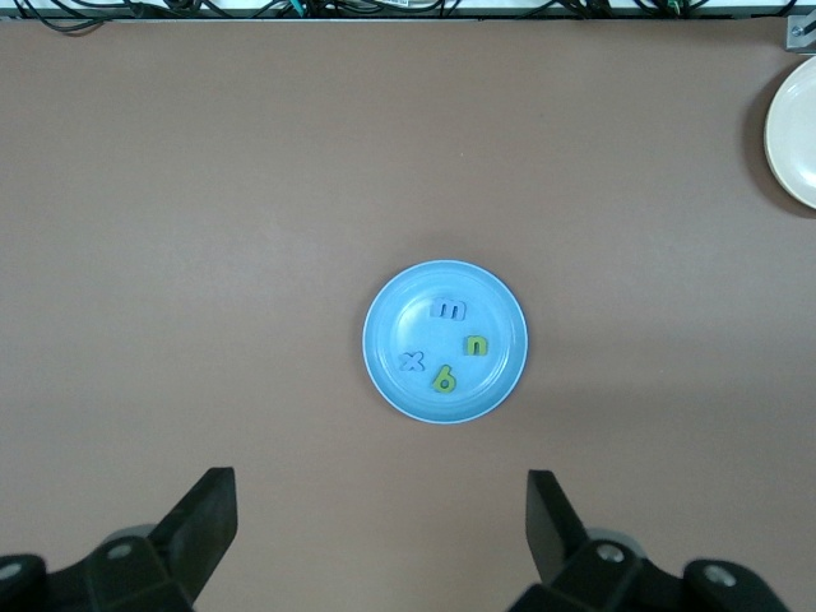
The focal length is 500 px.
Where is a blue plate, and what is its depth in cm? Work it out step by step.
Location: (395, 325)
Edge pixels: (362, 342), (528, 342)
Apparent size = 528 - 362 = 166 px
Physical size ≈ 20.2 cm
Distance from the camera = focal length * physical size / apparent size = 500 * 20.2 / 166 = 60.8 cm
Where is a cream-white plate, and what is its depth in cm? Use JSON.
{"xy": [796, 134], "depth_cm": 60.5}
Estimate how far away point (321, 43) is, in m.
0.62
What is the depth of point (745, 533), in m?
0.63
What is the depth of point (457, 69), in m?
0.62
